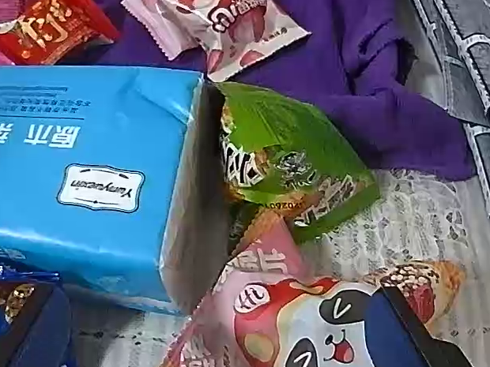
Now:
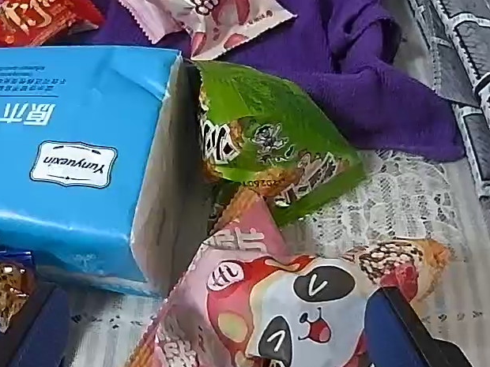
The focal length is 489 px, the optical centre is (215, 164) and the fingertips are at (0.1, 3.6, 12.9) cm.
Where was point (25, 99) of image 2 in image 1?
[50, 120]
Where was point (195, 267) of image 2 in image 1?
[220, 288]
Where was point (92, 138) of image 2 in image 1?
[119, 162]
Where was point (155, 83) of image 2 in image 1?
[179, 107]
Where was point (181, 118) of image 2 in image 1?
[203, 140]
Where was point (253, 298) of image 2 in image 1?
[279, 320]
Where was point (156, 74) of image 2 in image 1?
[180, 98]
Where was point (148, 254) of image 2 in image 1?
[173, 275]
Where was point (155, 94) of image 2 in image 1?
[180, 118]
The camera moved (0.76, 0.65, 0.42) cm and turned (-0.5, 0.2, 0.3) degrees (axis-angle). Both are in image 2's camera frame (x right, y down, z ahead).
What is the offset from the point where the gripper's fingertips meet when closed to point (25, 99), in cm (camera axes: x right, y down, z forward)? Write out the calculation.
In image 1: (50, 120)
Lens distortion: too large to triangulate
Depth by eye ≈ 16.8 cm
Right of the camera ≈ -7.0 cm
Down from the camera ≈ -2.4 cm
Offset = (right, down, depth) - fingertips = (-7.0, -2.4, 16.8) - (0.1, 3.6, 12.9) = (-7.1, -6.0, 3.9) cm
Between the fingers? no
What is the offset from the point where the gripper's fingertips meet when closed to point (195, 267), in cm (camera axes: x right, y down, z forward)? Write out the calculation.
In image 1: (220, 288)
Lens distortion: small
With the camera's turn undone = (220, 288) rotated by (0.5, -0.2, -0.3) degrees = (219, 283)
Disparity in x = 219 - 195 = 24 px
Pixels from centre = 219 - 215 = 4 px
Depth = (focal length · move right - pixels from centre · move ahead) / disparity = (489 · 0.76 - 4 · 0.42) / 24 = (371.64 - 1.68) / 24 = 369.96 / 24 = 15.4 cm
Right of the camera = (x - centre x) · depth / focal length = (195 - 215) · 15.4 / 489 = -0.6 cm
Down from the camera = (y - centre y) · depth / focal length = (267 - 164) · 15.4 / 489 = 3.2 cm
Offset = (right, down, depth) - fingertips = (-0.6, 3.2, 15.4) - (0.1, 3.6, 12.9) = (-0.7, -0.4, 2.5) cm
Between the fingers? no
